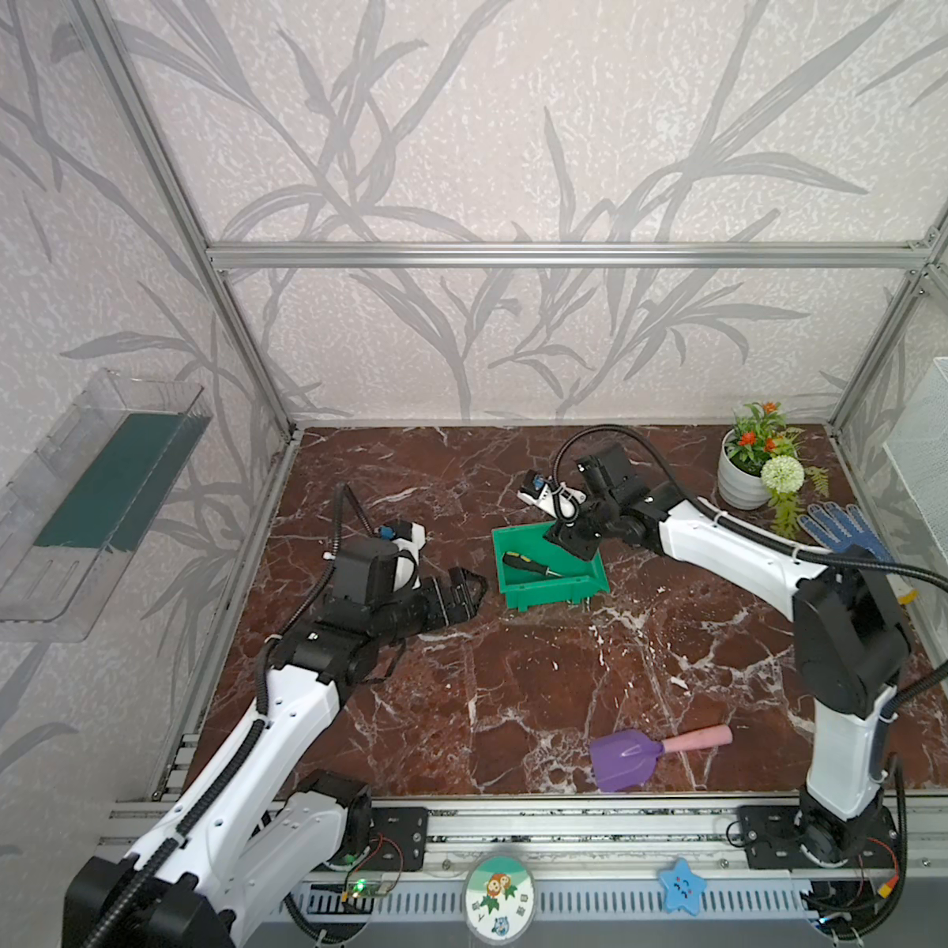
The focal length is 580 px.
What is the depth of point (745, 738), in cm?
83.4
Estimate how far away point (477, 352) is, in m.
1.147
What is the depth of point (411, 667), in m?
0.903
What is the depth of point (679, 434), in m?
1.224
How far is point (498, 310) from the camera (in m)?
1.078
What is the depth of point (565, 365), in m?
1.169
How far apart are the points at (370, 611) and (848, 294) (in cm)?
98.2
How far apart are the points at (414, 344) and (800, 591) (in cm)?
85.6
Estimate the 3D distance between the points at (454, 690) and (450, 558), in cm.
23.5
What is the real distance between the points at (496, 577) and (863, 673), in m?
0.538
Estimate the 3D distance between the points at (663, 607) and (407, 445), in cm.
60.5
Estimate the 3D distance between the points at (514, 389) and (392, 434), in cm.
27.4
